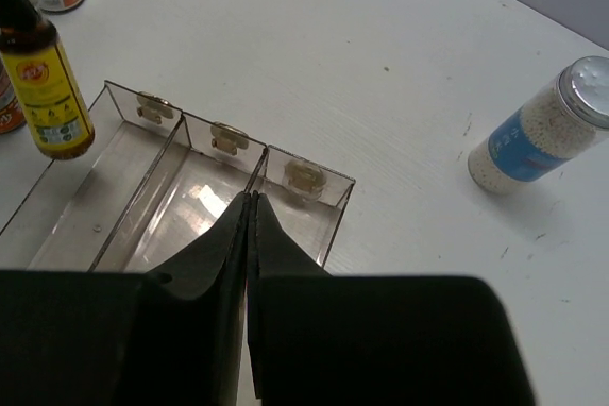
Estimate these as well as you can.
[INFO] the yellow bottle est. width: 37 mm
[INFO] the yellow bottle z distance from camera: 262 mm
